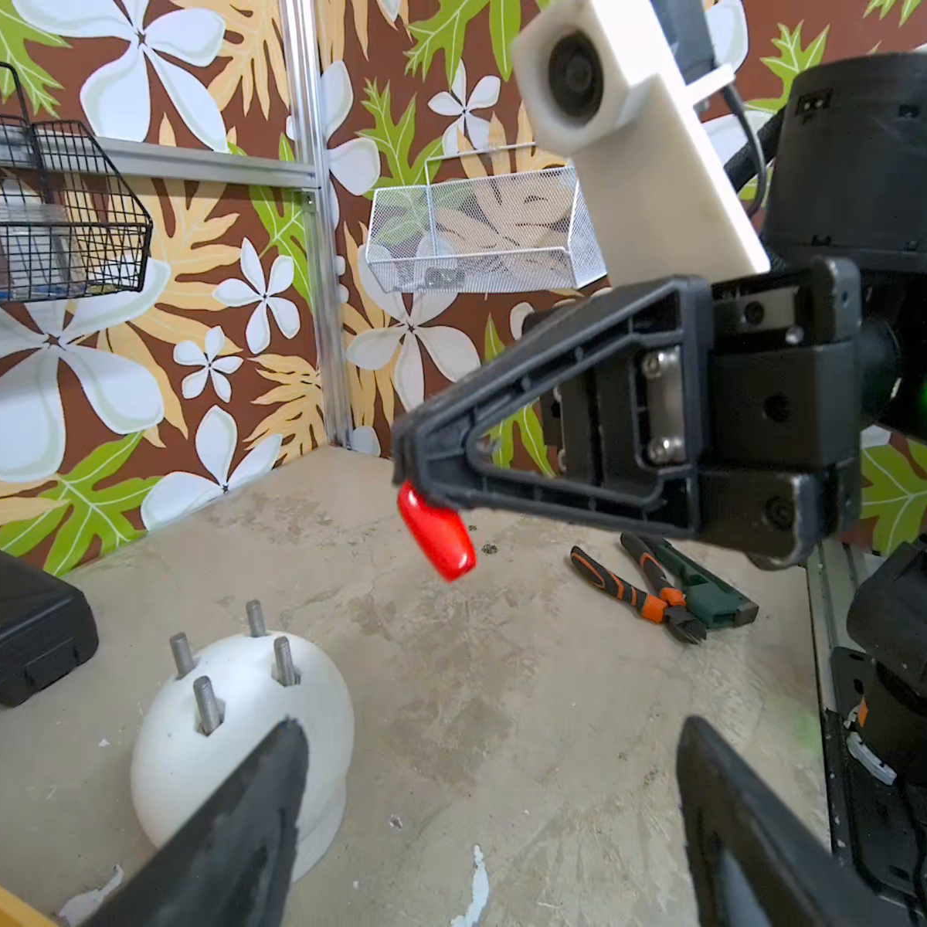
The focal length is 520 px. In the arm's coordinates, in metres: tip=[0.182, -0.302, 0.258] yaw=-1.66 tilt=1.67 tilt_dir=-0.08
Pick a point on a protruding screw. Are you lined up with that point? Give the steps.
Protruding screw: pixel (210, 716)
Where the gripper would land if lowered straight down: below the picture
Offset right in the picture ≈ -0.141 m
Offset up in the picture ≈ 0.128 m
Picture right, in the arm's axes = (cos(yaw), sin(yaw)) = (cos(-1.66), sin(-1.66)) = (-0.089, -0.996)
Picture up, in the arm's axes = (-sin(yaw), cos(yaw)) = (0.996, -0.089)
Move = offset right × picture right + offset up × picture up = -0.141 × (-0.089, -0.996) + 0.128 × (0.996, -0.089) = (0.140, 0.129) m
Target = tip + move = (0.182, -0.302) + (0.140, 0.129) = (0.322, -0.173) m
Distance to move = √(0.140² + 0.129²) = 0.190 m
Lined up (within 0.02 m)? 0.190 ≥ 0.02, so no
